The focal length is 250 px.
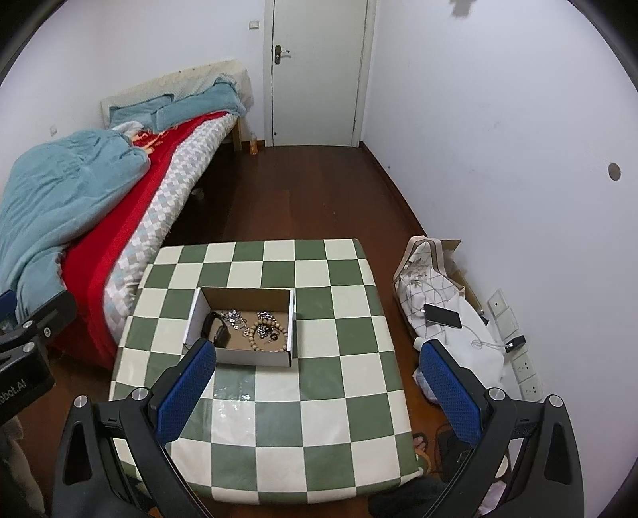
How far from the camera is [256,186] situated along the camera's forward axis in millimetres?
1677

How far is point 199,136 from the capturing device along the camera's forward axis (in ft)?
3.80

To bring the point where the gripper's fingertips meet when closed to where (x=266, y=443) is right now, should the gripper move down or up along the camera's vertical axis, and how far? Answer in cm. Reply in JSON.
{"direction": "down", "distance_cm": 24.1}

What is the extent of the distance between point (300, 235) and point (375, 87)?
1587mm

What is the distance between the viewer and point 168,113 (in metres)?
1.42

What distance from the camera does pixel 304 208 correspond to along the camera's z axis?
1507mm

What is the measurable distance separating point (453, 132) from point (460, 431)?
1.24 meters

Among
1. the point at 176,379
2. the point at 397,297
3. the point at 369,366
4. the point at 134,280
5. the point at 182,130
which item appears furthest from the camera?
the point at 182,130

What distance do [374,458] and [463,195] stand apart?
1042 mm

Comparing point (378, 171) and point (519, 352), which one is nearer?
point (519, 352)

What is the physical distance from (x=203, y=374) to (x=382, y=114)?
212.7cm

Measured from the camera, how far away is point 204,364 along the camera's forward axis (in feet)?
0.31

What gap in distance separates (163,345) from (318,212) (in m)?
1.23

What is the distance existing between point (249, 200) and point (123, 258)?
3.663 ft

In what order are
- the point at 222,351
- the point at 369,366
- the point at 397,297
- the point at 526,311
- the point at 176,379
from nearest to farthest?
the point at 176,379, the point at 222,351, the point at 369,366, the point at 526,311, the point at 397,297

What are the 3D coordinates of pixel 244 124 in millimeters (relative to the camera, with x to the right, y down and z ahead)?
(-698, -1410, 1989)

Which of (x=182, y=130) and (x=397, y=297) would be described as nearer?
(x=397, y=297)

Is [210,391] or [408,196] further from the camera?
[408,196]

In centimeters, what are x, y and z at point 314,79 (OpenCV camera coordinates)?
(-2.5, -173.4, 173.4)

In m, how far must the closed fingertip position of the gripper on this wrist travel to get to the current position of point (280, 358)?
0.28

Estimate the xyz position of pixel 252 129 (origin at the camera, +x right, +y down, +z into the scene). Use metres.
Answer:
(-0.631, -1.373, 2.047)

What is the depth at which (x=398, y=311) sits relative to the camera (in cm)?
104.5

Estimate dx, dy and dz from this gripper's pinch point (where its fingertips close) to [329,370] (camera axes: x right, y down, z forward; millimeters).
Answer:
(20, 142, 285)

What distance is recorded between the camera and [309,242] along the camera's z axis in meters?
0.63

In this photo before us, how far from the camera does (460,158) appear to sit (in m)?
0.89

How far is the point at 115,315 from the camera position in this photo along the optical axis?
1.475 ft

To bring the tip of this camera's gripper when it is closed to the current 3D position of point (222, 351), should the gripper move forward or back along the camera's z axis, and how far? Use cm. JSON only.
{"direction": "forward", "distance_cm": 23.3}
